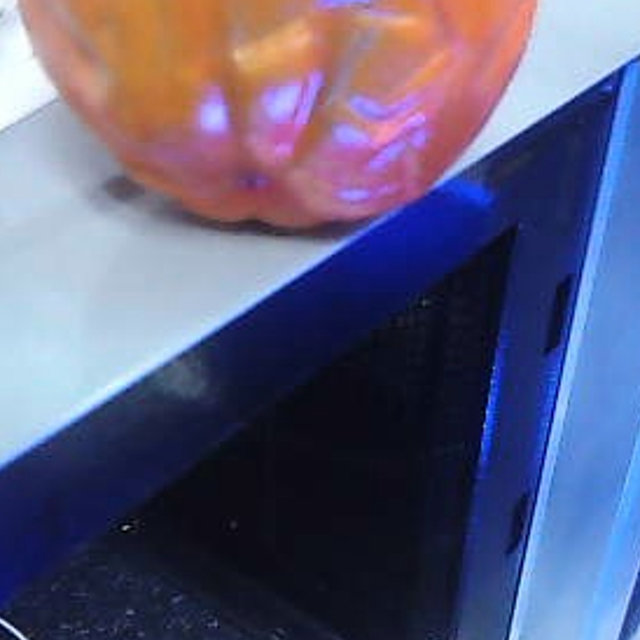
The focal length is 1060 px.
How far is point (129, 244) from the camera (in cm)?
16.4
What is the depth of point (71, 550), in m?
0.148
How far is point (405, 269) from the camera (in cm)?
19.4
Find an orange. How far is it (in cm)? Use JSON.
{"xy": [274, 29], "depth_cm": 12.9}
